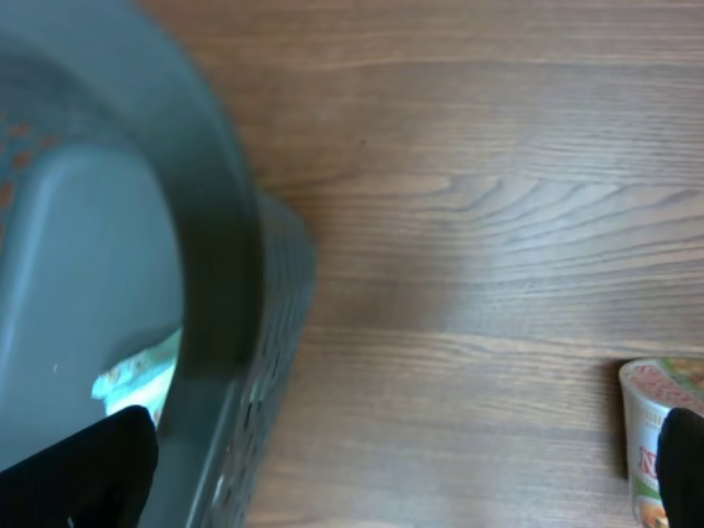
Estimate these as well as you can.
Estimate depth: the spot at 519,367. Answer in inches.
about 14.3 inches

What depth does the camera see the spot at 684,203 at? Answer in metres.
about 0.335 metres

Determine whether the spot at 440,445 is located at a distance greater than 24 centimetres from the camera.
yep

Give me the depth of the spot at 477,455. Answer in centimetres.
about 37.5 centimetres

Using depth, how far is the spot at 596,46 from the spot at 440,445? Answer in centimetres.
about 33.2 centimetres

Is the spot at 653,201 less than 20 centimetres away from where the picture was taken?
nope

